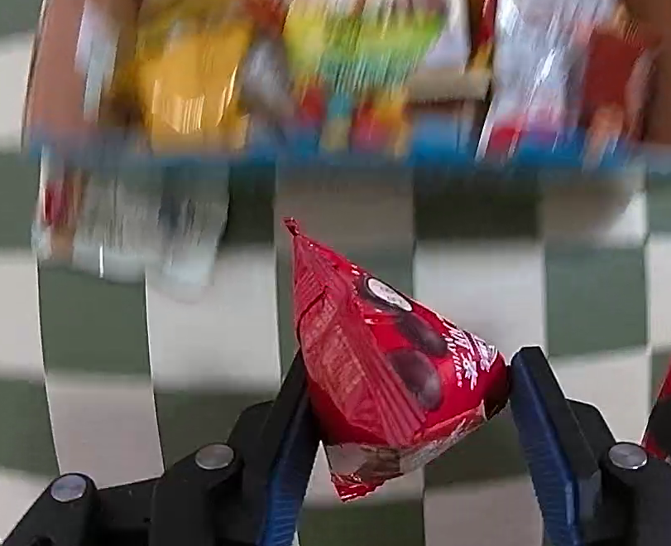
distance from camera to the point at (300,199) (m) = 0.275
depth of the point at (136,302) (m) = 0.275
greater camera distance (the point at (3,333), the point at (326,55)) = point at (3,333)
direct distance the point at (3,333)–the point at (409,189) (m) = 0.270
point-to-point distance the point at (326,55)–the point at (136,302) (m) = 0.170
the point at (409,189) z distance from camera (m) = 0.277
